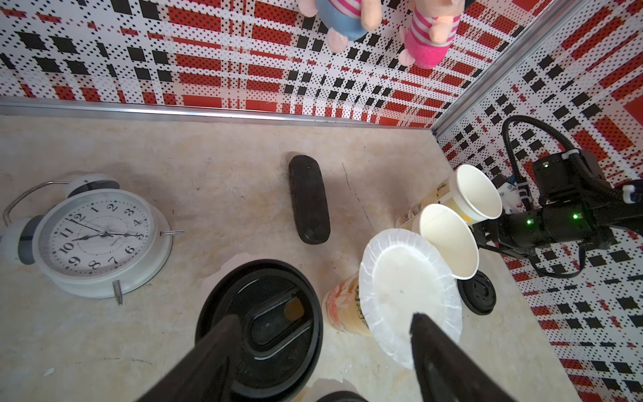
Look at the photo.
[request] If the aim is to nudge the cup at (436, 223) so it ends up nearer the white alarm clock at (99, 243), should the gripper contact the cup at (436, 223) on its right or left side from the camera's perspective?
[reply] Right
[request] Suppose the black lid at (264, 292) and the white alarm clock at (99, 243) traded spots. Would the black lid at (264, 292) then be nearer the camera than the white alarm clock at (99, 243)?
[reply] No
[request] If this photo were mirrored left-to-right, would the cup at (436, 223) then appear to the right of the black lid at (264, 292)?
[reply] No
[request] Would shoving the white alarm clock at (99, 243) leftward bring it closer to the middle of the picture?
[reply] No
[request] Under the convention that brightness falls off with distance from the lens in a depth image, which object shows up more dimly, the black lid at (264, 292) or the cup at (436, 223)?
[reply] The cup
